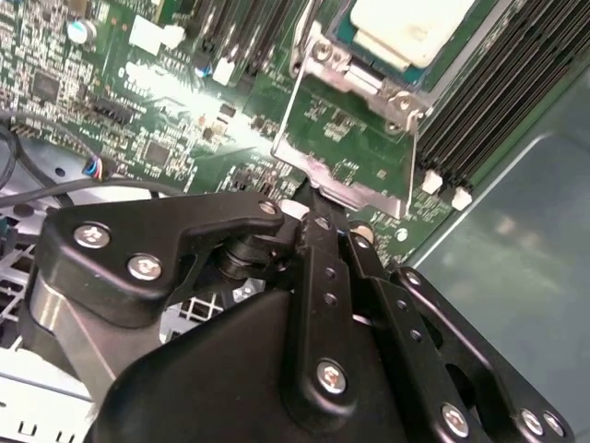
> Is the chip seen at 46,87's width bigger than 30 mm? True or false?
false
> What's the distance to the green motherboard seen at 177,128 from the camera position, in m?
0.186 m
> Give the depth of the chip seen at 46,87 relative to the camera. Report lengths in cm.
17.4 cm
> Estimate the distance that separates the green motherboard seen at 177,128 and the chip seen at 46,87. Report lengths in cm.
6.3 cm
